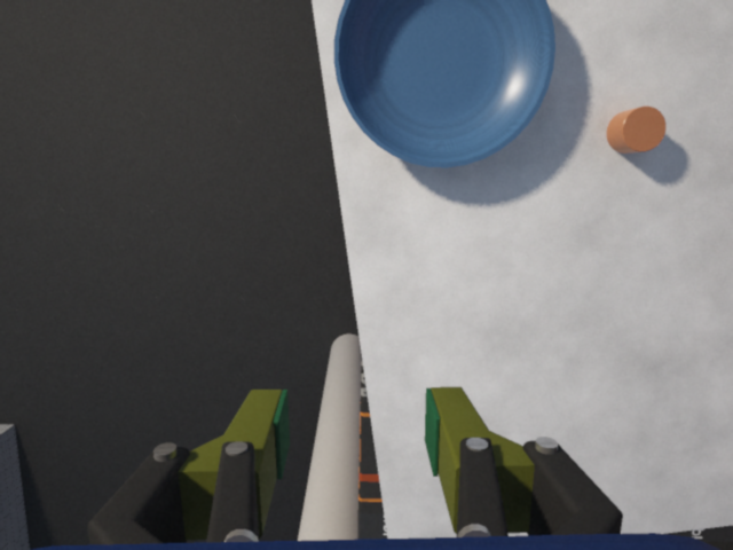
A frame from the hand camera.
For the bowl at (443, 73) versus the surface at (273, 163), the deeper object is the surface at (273, 163).
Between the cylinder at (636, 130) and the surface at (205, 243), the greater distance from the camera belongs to the surface at (205, 243).
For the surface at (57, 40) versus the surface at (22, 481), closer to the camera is the surface at (57, 40).
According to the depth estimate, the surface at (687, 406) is 14.8 inches from the camera.
